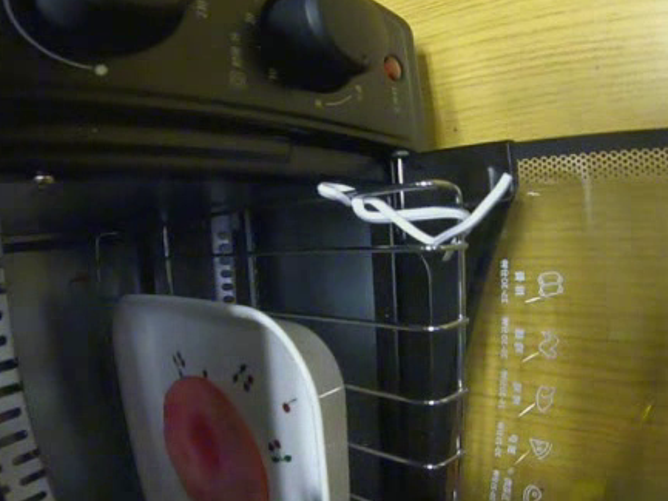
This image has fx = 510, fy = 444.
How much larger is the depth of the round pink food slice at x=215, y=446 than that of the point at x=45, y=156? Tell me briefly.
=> 9.9 centimeters farther.
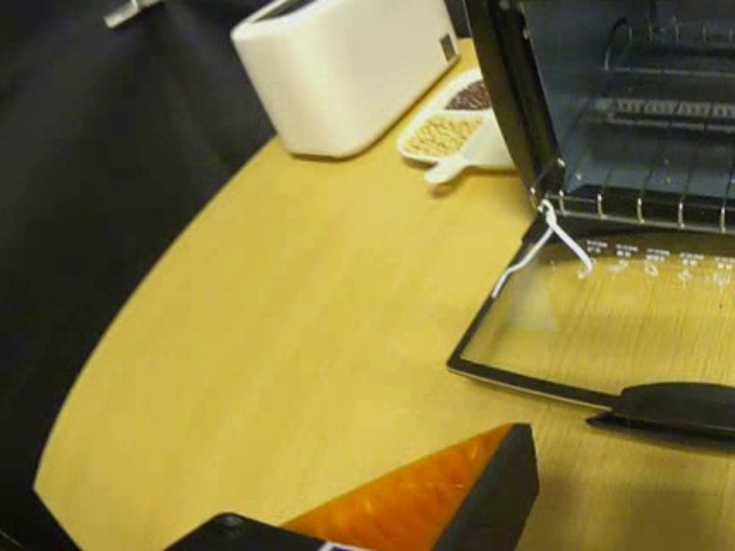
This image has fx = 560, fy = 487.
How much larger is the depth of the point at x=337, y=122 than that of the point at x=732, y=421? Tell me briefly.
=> 29.2 centimeters farther.
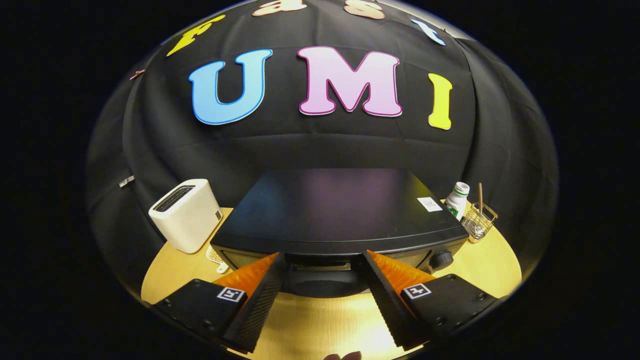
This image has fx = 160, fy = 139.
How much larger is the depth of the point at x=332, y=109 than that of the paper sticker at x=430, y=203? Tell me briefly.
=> 28.4 centimeters farther.
